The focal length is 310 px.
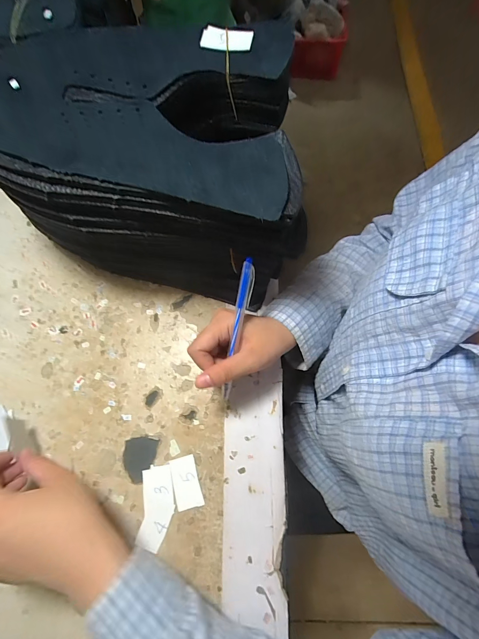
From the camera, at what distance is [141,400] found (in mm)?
329

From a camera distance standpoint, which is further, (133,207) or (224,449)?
(224,449)

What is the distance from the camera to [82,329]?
1.169 ft

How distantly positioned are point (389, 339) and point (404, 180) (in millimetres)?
1889

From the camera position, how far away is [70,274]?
38.0cm

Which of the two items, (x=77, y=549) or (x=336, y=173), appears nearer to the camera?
(x=77, y=549)

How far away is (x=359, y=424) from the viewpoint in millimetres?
231

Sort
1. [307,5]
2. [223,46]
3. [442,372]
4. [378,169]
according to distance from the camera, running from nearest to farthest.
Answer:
[442,372] < [223,46] < [307,5] < [378,169]

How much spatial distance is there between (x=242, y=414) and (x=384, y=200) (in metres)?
1.69

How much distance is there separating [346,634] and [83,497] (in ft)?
3.77

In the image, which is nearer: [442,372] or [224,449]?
[442,372]

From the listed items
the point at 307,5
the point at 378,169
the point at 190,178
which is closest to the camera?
the point at 190,178

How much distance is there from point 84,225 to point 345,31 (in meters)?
1.97

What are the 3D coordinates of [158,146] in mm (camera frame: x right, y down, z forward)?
(-61, -131, 232)

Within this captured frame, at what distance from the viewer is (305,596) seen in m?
0.99

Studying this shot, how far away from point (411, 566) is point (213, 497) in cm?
17.1

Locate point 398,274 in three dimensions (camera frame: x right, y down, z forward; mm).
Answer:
(118, -33, 229)

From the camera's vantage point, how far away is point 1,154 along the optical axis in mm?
233

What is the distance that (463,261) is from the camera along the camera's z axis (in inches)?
7.50

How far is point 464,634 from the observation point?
6.76 inches

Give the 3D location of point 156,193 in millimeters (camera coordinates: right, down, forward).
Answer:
(-60, -90, 219)

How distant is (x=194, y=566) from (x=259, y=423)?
0.454ft

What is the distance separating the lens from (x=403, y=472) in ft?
0.60
